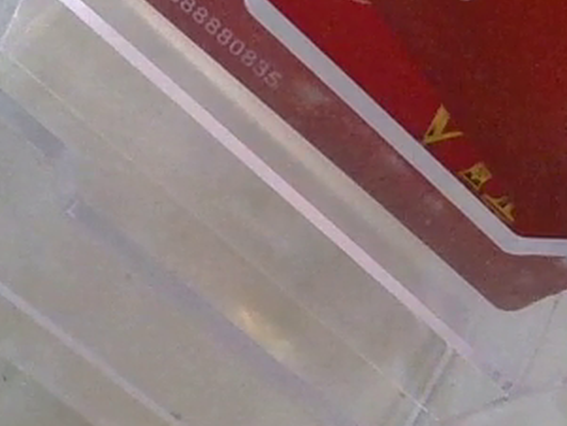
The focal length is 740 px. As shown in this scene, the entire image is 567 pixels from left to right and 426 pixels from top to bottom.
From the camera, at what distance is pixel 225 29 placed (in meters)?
0.106

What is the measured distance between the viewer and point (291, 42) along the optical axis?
4.02 inches

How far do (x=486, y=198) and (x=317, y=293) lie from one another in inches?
1.91

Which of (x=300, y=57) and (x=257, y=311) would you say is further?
(x=257, y=311)

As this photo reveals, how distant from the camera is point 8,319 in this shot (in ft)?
0.401

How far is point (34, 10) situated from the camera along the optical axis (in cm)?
13.2

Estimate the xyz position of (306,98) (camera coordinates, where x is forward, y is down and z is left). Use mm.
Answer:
(106, -16, -3)

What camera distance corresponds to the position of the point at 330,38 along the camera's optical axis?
0.325ft

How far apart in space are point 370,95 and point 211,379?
0.200 feet

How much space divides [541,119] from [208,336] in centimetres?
7.1

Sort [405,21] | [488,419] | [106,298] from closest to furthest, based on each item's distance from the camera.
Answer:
1. [405,21]
2. [106,298]
3. [488,419]

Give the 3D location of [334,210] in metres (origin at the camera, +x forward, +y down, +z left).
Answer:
(0.149, -0.001, -0.010)

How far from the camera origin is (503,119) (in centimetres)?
9.6

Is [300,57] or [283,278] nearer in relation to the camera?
[300,57]

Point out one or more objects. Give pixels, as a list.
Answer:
- clear stand (161,238)

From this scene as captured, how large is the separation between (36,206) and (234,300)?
39 millimetres

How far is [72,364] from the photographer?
12.5 cm

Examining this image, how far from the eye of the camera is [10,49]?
0.130m
